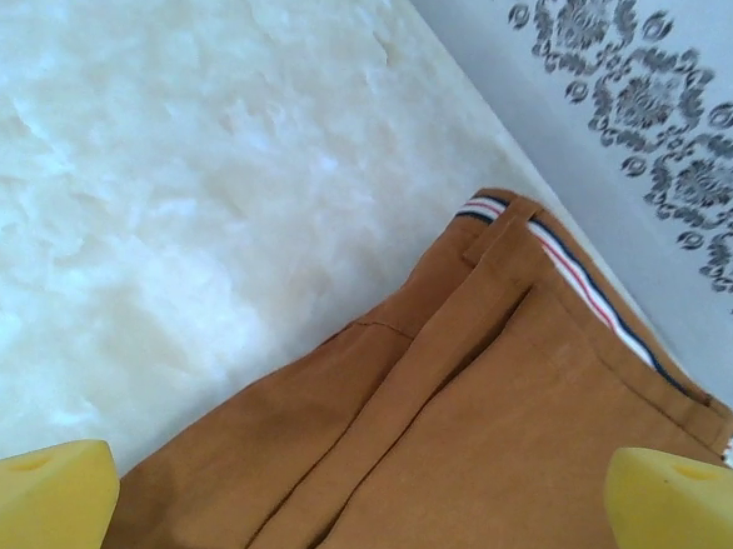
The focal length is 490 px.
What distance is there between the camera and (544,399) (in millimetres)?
248

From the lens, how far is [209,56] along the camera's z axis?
0.27 metres

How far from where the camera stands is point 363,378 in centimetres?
21.2

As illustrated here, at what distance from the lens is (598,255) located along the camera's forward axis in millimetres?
356

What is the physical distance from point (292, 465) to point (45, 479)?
0.13 metres

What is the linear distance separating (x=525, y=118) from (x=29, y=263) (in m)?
0.30

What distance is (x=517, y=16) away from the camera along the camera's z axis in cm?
31.4

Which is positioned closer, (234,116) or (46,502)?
(46,502)

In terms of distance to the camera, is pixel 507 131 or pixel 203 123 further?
pixel 507 131

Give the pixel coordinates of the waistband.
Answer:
(567, 265)

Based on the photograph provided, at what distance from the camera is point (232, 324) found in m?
0.23

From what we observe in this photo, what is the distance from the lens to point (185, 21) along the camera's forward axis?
0.27 metres

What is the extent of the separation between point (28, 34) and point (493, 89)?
0.27 m

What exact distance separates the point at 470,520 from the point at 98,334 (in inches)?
7.46

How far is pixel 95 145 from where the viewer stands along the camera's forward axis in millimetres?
235

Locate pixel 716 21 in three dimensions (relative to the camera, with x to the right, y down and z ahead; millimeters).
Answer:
(173, -125, 247)

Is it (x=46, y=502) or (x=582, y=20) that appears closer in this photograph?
(x=46, y=502)

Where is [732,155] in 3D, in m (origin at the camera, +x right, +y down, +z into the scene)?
(0.202, -0.065, 0.274)
